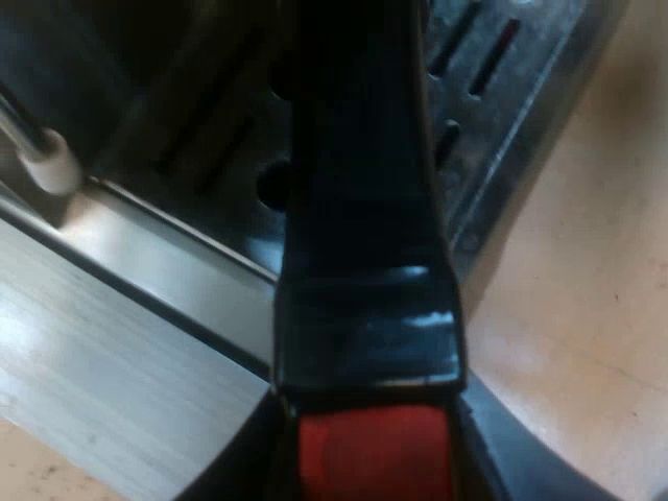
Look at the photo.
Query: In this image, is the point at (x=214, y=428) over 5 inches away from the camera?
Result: Yes.
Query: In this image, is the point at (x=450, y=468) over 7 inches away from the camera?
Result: No.
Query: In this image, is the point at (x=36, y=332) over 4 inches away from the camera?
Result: Yes.
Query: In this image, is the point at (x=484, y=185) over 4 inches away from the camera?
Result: Yes.
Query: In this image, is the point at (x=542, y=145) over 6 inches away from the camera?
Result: Yes.
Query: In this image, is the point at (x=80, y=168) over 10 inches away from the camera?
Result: No.
